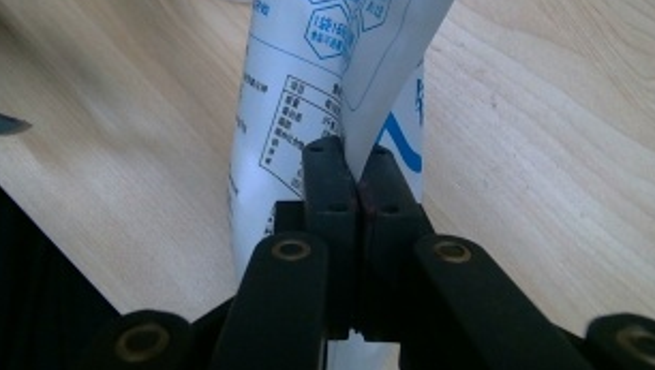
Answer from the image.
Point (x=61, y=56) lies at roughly 23.0 cm from the camera.
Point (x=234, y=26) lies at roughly 23.7 cm from the camera.
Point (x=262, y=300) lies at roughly 6.2 cm from the camera.
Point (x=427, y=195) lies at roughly 24.5 cm from the camera.
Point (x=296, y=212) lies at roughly 9.5 cm from the camera.
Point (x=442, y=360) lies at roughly 6.6 cm from the camera.
